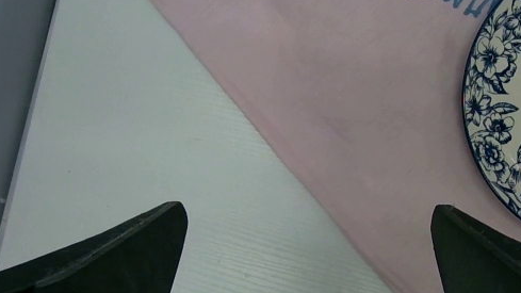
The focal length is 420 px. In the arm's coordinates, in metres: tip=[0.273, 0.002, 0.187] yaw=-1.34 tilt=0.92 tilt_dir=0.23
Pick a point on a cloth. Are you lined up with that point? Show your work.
Cloth: at (296, 0)
Spot straight below the gripper: (319, 195)
Error right in the image ~ -0.017 m
Error up in the image ~ 0.150 m
Image right, in the arm's axes = (cos(yaw), sin(yaw)) = (cos(-1.34), sin(-1.34)) = (0.229, -0.973)
Image up, in the arm's axes = (-sin(yaw), cos(yaw)) = (0.973, 0.229)
Move = error right * image right + error up * image up = -0.017 * (0.229, -0.973) + 0.150 * (0.973, 0.229) = (0.142, 0.051) m
New position = tip + move = (0.273, 0.002) + (0.142, 0.051) = (0.415, 0.053) m
Length of the move = sqrt(0.142**2 + 0.051**2) = 0.151 m
Lined up (within 0.02 m)? 0.151 >= 0.02, so no
